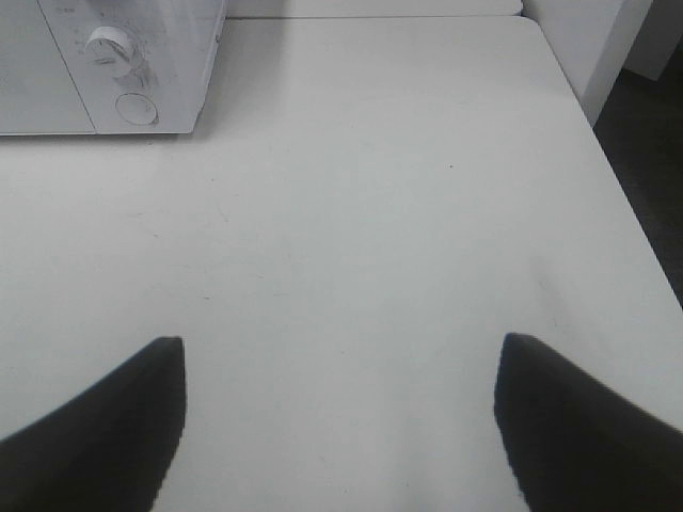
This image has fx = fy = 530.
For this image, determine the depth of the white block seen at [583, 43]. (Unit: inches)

It's 22.4 in away.

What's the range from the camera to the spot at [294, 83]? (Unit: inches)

23.4 in, roughly.

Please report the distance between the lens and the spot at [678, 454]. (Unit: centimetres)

Looks like 7.3 cm.

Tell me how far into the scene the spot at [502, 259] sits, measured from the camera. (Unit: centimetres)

That's 43.5 cm.

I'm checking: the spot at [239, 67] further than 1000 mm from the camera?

no

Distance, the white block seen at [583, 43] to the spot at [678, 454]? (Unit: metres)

About 0.587 m, straight-line.

